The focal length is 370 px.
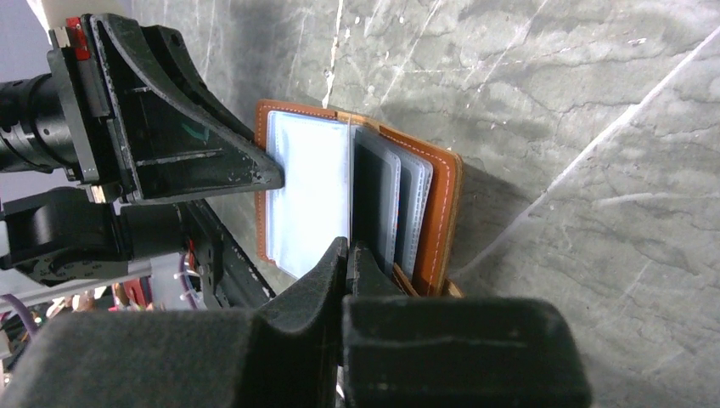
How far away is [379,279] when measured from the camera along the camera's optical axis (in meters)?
0.10

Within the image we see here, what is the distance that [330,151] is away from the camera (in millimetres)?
179

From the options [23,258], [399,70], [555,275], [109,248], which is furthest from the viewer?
[109,248]

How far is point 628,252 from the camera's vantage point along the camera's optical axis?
0.334 ft

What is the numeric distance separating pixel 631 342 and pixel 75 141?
26.0 cm

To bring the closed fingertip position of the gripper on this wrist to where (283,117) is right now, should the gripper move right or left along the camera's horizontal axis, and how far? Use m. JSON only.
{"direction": "left", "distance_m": 0.041}

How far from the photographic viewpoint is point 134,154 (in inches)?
7.98

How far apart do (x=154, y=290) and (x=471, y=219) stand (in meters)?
0.74

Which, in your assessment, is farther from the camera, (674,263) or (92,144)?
(92,144)

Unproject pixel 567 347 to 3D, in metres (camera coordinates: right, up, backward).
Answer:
(0.017, -0.013, -0.032)

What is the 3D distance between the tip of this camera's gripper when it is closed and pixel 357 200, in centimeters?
2.5

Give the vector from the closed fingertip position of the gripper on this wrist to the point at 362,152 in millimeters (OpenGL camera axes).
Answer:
(4, 40, -8)

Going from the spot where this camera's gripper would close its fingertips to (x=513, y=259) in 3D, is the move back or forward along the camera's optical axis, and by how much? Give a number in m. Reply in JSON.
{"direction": "back", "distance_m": 0.020}

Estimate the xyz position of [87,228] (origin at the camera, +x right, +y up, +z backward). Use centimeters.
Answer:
(-26.1, -2.4, -34.0)

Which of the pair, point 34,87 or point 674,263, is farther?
point 34,87

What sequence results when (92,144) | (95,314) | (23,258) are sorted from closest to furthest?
1. (95,314)
2. (92,144)
3. (23,258)

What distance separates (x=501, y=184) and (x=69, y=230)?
37.6 cm

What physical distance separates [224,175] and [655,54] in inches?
7.90

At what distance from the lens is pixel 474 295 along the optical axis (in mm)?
144

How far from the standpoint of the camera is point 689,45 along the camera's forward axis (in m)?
0.09

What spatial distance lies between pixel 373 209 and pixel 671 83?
0.10 meters

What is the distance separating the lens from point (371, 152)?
150 millimetres

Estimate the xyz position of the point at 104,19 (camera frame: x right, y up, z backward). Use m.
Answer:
(-0.131, 0.091, -0.183)

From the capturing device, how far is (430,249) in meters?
0.13

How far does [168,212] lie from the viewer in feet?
1.31

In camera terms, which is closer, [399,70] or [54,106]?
[399,70]

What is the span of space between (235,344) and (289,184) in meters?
0.18
